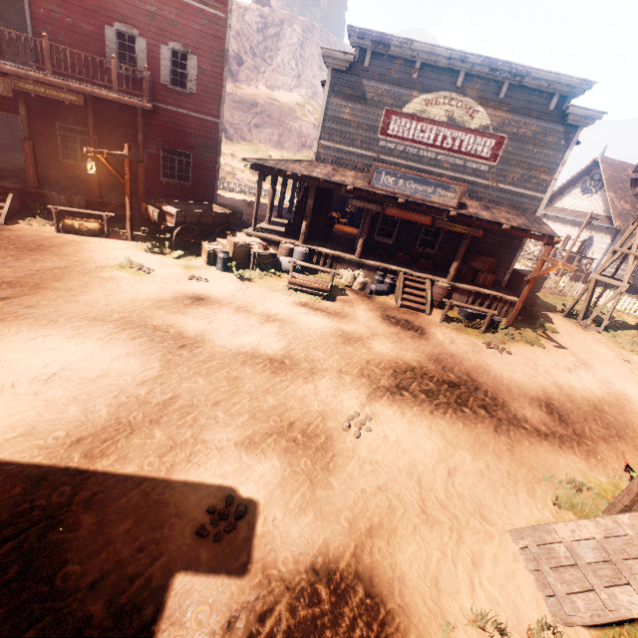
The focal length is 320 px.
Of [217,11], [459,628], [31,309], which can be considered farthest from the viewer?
[217,11]

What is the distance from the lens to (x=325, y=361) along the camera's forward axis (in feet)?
25.5

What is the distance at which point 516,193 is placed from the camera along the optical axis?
13414mm

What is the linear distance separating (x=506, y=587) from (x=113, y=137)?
1960 centimetres

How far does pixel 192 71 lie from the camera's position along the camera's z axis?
47.3ft

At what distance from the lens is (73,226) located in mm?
11516

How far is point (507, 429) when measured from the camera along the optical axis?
6957 mm

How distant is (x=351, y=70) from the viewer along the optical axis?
12516 mm

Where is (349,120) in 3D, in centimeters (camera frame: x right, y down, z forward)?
(126, -823, 1320)

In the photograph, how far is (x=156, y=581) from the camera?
3297 millimetres

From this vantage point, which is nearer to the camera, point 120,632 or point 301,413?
point 120,632

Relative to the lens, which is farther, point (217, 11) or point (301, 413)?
point (217, 11)

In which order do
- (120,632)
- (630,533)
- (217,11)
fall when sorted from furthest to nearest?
(217,11)
(630,533)
(120,632)

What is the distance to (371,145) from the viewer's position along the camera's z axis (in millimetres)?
13445

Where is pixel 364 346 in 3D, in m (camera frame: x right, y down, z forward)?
(1.27, 0.77, 8.91)

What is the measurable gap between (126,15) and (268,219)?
952 centimetres

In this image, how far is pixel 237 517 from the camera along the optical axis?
402 centimetres

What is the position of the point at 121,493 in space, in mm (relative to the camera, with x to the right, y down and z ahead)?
(-2481, 2194, 4000)

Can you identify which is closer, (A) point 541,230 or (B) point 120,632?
(B) point 120,632

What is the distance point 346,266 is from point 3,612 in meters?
12.6

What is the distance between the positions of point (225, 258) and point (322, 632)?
1035 cm

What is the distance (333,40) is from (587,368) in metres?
87.9

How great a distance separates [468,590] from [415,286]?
34.4 feet
